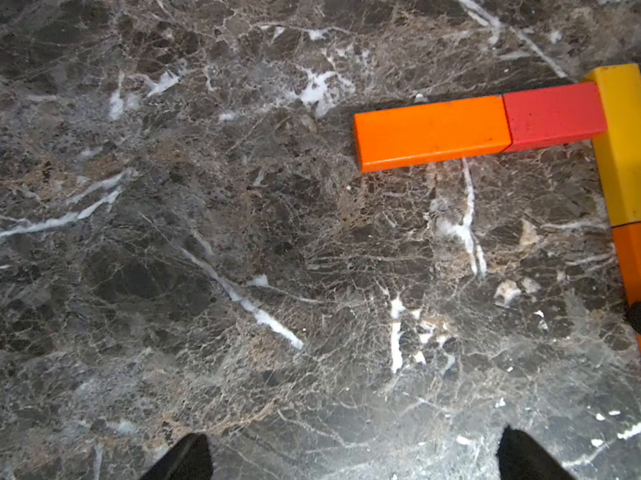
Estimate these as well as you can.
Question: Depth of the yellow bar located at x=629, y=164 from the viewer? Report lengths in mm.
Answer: Approximately 209 millimetres

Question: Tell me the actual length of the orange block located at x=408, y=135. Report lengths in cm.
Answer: Approximately 8.9 centimetres

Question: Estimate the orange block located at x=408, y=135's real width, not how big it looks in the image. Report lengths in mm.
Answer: Approximately 32 millimetres

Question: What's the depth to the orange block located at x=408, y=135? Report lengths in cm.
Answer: Approximately 20.2 centimetres

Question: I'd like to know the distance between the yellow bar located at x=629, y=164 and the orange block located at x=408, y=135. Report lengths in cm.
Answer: Approximately 13.3 centimetres

